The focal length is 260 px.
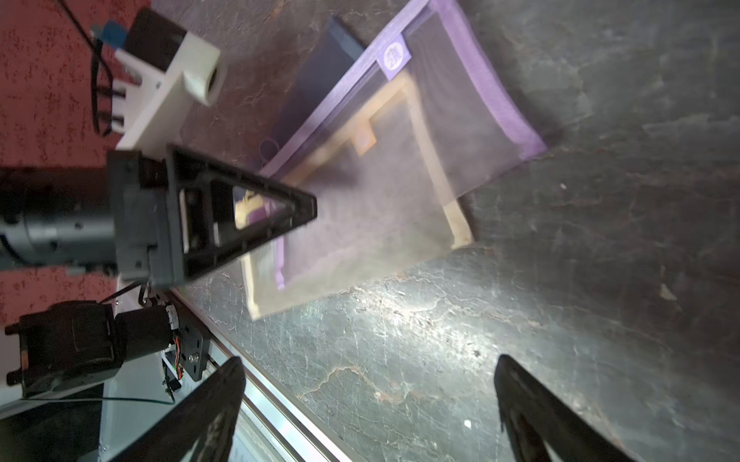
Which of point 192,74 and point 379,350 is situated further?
point 379,350

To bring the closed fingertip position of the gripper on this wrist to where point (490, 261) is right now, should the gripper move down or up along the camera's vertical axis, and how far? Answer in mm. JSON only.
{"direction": "up", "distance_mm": 30}

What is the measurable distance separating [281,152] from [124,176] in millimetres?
154

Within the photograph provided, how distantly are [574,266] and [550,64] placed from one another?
4.13 inches

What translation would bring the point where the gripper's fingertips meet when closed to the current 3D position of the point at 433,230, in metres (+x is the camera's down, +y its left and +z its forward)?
(-0.048, -0.047, 0.086)

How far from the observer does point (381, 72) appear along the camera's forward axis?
0.20m

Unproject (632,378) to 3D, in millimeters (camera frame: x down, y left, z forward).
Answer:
(70, -130, 127)

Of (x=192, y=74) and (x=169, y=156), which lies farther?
(x=192, y=74)

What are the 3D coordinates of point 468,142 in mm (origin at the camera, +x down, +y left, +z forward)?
(-51, -67, 168)

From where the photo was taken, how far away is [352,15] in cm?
22.0

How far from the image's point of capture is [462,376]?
17.1 centimetres

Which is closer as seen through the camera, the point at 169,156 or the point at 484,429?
the point at 169,156

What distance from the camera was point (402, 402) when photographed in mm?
195

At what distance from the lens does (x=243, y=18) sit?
1.019ft

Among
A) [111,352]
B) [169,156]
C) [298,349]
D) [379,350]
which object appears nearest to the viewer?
[169,156]

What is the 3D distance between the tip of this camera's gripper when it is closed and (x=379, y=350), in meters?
0.12

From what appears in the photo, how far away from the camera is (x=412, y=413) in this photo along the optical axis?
0.19 meters

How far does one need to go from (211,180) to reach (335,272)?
12.4cm

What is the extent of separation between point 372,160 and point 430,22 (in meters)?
0.10

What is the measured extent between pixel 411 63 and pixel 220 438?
0.721 ft

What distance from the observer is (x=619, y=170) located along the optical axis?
0.13 meters

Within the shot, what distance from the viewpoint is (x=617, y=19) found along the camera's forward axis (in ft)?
0.42

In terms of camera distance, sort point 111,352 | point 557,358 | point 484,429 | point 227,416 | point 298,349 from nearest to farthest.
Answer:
point 227,416, point 557,358, point 484,429, point 298,349, point 111,352

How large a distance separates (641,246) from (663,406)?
7.0 cm

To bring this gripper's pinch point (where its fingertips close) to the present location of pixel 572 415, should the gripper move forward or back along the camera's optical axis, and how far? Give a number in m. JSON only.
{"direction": "back", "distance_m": 0.028}

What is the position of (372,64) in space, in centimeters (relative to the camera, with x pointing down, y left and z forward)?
(-12.1, -0.6, 20.8)

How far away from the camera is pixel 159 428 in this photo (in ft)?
0.21
